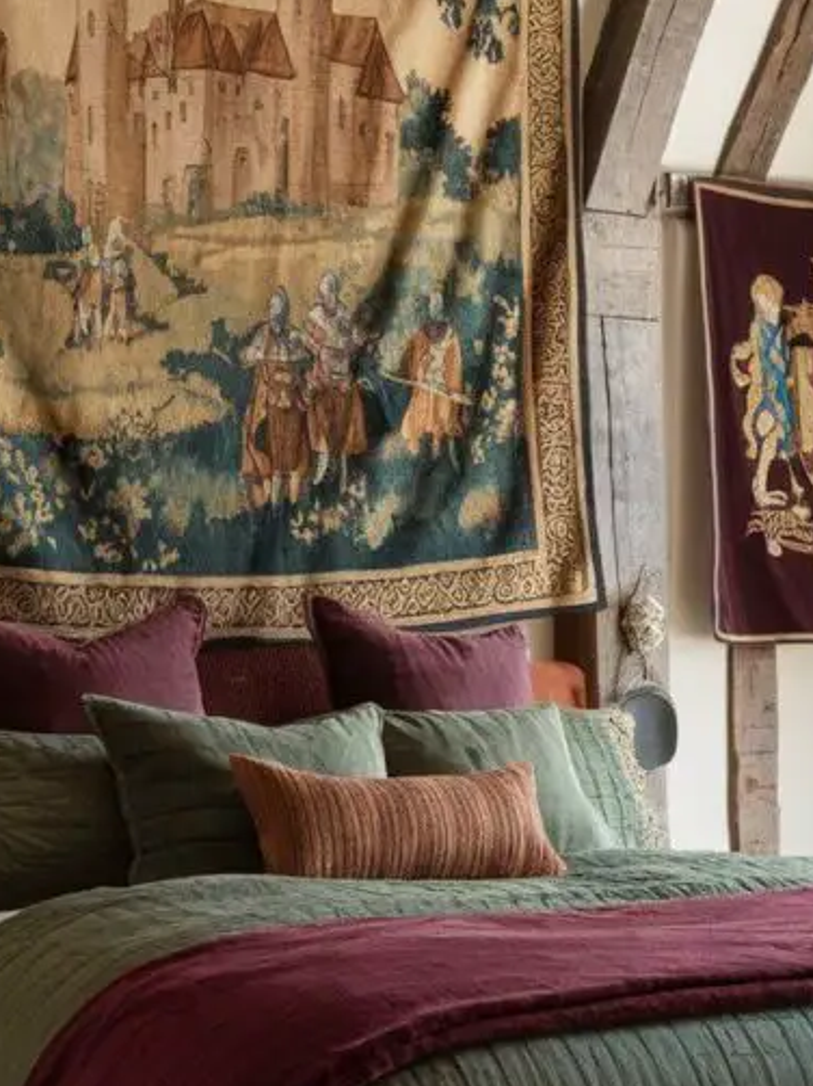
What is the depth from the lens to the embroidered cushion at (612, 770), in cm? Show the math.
Edges: (591, 708), (631, 850)
Real size across the view: about 27.0 cm
Size in pixels = sqrt((631 - 591)^2 + (850 - 708)^2) = 148 px
Focal length: about 2420 px
Depth = focal length * real size / size in pixels = 2420 * 27.0 / 148 = 441.5 cm
